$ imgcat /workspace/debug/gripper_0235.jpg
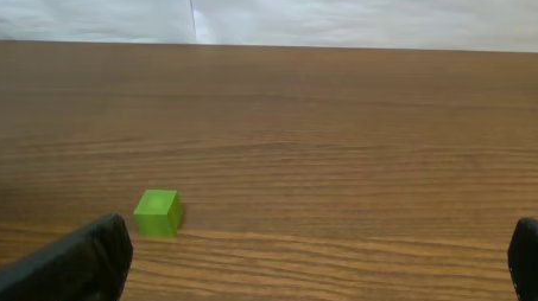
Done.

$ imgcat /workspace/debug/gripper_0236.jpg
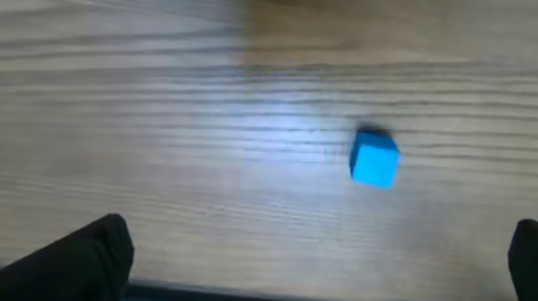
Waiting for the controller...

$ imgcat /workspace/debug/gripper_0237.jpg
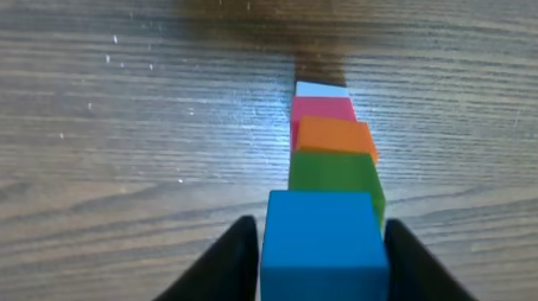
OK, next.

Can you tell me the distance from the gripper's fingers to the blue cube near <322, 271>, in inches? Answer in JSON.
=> {"estimate_in": 1.0}
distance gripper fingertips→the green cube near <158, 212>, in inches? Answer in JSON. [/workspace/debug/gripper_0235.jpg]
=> {"estimate_in": 9.2}
